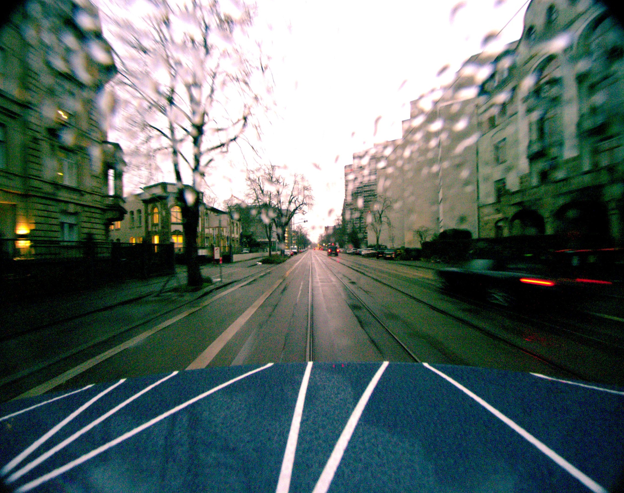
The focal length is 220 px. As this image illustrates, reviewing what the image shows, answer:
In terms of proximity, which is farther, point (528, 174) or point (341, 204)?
point (341, 204)

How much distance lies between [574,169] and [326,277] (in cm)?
1697

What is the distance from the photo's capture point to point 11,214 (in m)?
11.5

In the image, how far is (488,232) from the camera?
21750 millimetres

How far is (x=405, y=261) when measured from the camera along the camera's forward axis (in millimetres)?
23437

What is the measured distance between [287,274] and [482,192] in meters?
21.2

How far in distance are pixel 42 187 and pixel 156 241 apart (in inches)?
641

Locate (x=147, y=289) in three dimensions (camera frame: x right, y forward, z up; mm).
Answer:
(-7237, 9816, -1885)

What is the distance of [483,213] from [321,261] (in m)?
17.4

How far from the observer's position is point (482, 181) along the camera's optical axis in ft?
73.4

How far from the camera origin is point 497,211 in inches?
816

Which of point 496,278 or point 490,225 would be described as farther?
point 490,225

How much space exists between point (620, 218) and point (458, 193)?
18726 millimetres

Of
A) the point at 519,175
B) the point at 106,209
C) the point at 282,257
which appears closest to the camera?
the point at 106,209

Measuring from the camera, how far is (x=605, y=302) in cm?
406

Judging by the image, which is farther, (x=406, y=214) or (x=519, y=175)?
(x=406, y=214)

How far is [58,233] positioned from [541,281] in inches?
843

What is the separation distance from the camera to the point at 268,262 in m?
26.1

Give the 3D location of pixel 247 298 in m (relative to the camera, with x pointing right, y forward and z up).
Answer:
(-2.33, 8.01, -1.86)

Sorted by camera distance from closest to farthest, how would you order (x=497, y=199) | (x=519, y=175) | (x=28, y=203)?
(x=28, y=203), (x=519, y=175), (x=497, y=199)

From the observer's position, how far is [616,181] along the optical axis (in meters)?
11.1

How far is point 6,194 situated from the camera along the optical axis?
432 inches

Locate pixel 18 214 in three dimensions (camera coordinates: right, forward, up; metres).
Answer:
(-15.04, 11.45, 1.60)
